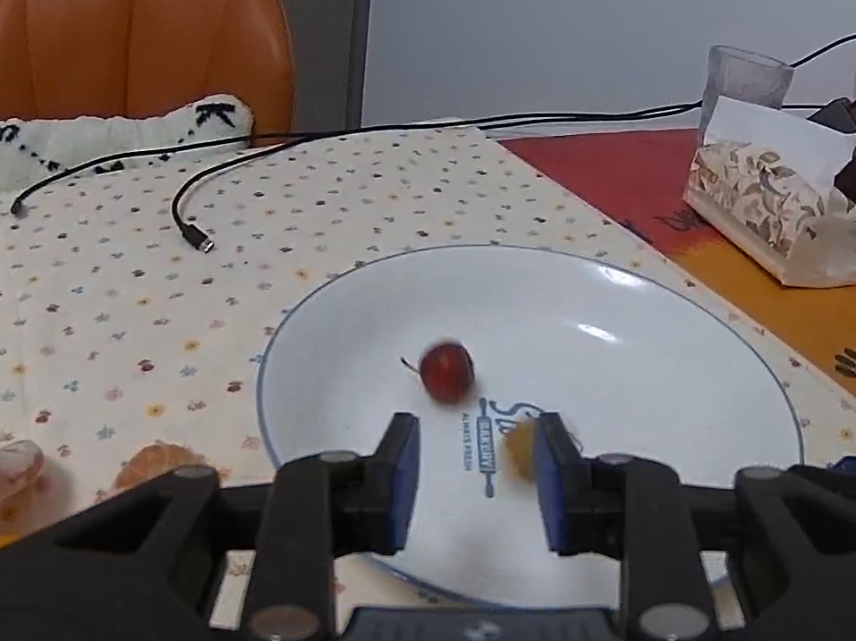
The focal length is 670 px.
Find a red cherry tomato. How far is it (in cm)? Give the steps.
Location: (445, 369)
Edges: (433, 344), (463, 404)
Span in pixels = sqrt((463 - 433)^2 + (404 - 344)^2) = 67 px
Actual span ≈ 2.8 cm
Depth = focal length * actual span / span in pixels = 670 * 2.8 / 67 = 28.0 cm
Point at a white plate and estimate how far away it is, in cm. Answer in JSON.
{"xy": [667, 354], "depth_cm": 29.7}
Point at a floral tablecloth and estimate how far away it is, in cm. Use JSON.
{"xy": [41, 300], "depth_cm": 30.1}
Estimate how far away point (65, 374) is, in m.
0.257
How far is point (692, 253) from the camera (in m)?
0.452
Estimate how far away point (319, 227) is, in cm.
40.3
